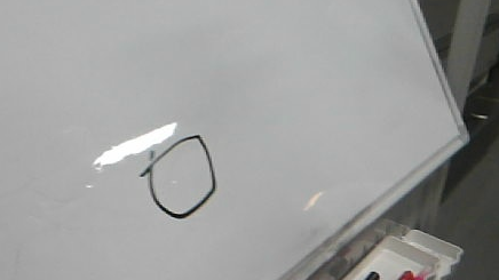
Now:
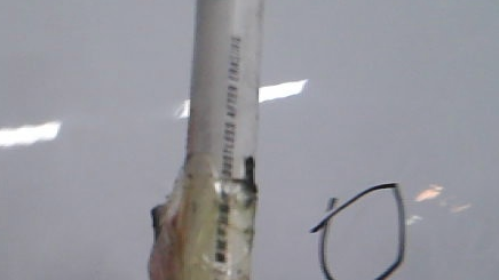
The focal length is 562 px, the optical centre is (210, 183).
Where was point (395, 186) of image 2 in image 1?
[199, 137]
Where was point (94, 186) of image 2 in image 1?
out of view
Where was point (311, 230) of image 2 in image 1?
[140, 175]
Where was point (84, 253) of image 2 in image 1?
out of view
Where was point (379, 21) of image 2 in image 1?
[151, 26]
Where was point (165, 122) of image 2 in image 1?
[8, 115]
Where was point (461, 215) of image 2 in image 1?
[253, 150]
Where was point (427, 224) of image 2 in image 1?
[228, 160]
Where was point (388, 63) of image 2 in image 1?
[166, 53]
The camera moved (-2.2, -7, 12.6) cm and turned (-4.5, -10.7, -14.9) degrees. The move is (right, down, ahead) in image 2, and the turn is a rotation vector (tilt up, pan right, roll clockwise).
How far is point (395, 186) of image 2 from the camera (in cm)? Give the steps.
In image 1: (199, 137)
Lens distortion: small
Without the rotation = (199, 137) rotated by (4.5, 10.7, 14.9) degrees = (323, 104)
Parallax in y = 104 - 186 = -82 px
Pixels from centre = 104 - 183 = -79 px
Depth = (focal length × move down - pixels from centre × move ahead) / parallax = (562 × (-7) - (-79) × 12.6) / (-82) = (-3934 - (-995.4)) / (-82) = -2938.6 / (-82) = 35.8 cm
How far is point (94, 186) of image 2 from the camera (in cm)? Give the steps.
In image 1: out of view, so can't triangulate
Estimated depth ≈ 24.1 cm
